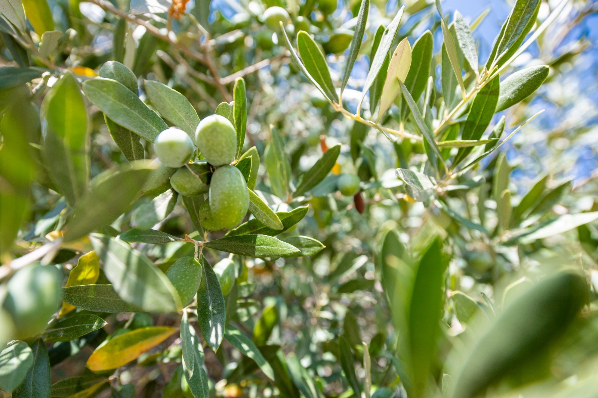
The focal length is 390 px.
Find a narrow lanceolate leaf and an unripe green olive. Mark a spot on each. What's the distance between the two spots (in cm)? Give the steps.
Narrow lanceolate leaf: pixel (66, 138), depth ≈ 12.4 cm
Unripe green olive: pixel (228, 196), depth ≈ 14.0 cm
Difference across the image ≈ 5.2 cm
Depth difference = 14.0 - 12.4 = 1.6 cm
Straight-line distance = √(difference across the image² + depth difference²) = √(5.2² + 1.6²) = 5.4 cm
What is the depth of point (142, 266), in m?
0.125
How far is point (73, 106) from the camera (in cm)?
12.4
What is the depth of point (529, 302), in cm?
9.4
